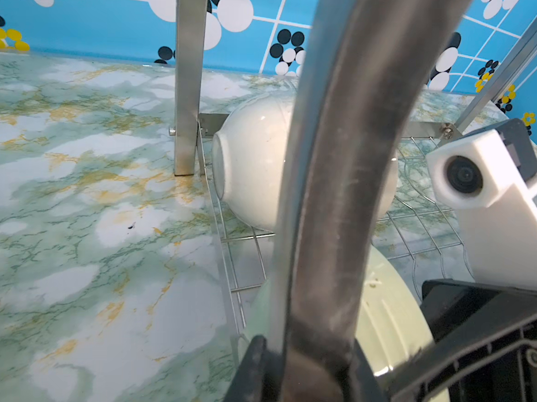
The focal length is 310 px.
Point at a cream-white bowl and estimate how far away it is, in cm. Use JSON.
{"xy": [248, 153], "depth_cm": 22.3}
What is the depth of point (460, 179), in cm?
16.3
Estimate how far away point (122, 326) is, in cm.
23.2
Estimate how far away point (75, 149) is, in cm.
31.9
